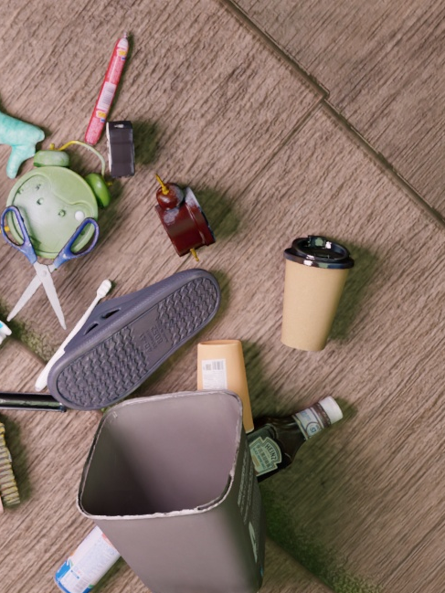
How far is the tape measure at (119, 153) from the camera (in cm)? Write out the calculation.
Edges: (119, 120), (123, 177)
Physical size across the line of sight ≈ 7.3 cm
Size in the image = √((123 - 119)² + (177 - 120)²) = 57 px
Focal length ≈ 840 px
Distance = focal length · physical size / size in the image = 840 · 7.3 / 57 = 107.6 cm
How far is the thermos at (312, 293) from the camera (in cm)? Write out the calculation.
Edges: (319, 235), (314, 351)
Physical size across the line of sight ≈ 15.5 cm
Size in the image = √((319 - 314)² + (351 - 235)²) = 116 px
Distance = focal length · physical size / size in the image = 840 · 15.5 / 116 = 112.2 cm
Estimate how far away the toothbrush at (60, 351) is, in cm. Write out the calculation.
Edges: (109, 279), (36, 390)
Physical size across the line of sight ≈ 18.0 cm
Size in the image = √((109 - 36)² + (390 - 279)²) = 133 px
Distance = focal length · physical size / size in the image = 840 · 18.0 / 133 = 113.7 cm
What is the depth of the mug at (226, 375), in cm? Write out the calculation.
Edges: (233, 339), (246, 431)
Physical size across the line of sight ≈ 12.7 cm
Size in the image = √((246 - 233)² + (431 - 339)²) = 93 px
Distance = focal length · physical size / size in the image = 840 · 12.7 / 93 = 114.7 cm
